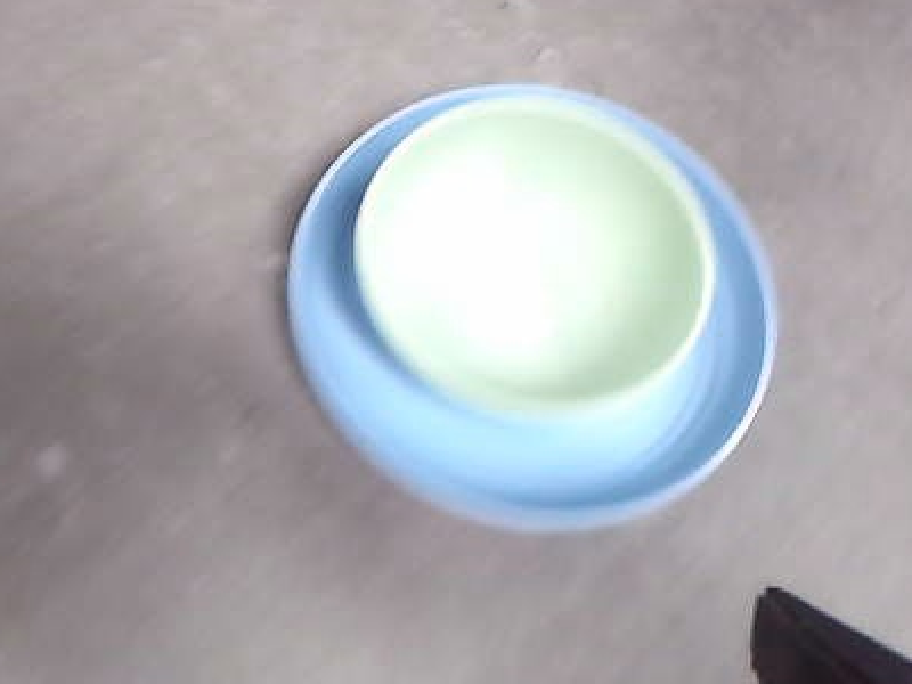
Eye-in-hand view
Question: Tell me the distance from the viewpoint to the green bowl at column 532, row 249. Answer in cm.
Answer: 45.8

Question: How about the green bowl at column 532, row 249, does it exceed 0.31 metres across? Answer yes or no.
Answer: No.

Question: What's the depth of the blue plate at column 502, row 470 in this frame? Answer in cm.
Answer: 41.5

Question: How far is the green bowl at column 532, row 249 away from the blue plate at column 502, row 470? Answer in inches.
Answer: 4.1

